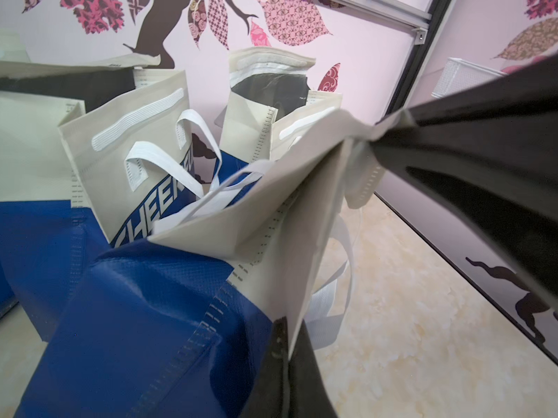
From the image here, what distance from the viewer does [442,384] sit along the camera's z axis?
0.331 meters

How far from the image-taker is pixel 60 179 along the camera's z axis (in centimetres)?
16.2

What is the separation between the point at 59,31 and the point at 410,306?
718 millimetres

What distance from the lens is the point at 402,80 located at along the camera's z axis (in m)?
0.645

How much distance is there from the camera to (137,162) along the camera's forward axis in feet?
0.651

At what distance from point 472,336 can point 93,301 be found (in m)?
0.527

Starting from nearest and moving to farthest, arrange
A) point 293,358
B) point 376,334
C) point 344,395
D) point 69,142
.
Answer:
point 293,358 → point 69,142 → point 344,395 → point 376,334

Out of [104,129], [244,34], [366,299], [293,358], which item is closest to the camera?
[293,358]

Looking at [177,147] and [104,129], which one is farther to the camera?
[177,147]

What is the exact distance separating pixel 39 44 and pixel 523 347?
92.0 cm

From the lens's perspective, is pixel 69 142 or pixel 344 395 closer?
pixel 69 142

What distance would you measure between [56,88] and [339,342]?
39.7 cm

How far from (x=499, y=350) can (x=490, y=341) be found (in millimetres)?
14

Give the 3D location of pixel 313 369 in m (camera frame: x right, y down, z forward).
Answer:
(0.010, 0.041, 0.066)

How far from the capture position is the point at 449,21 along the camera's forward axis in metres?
0.541

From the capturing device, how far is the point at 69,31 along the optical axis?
372 mm

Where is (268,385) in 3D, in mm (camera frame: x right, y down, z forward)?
(-3, 42, 62)

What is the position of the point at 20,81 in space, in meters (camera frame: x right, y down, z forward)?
(-0.154, -0.072, 0.141)

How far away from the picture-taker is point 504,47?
46.1 cm

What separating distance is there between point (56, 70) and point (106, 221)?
10.0 cm

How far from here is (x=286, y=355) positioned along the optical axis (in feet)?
0.237

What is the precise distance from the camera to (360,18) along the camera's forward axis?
0.528 metres

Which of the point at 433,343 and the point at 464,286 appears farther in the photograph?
the point at 464,286
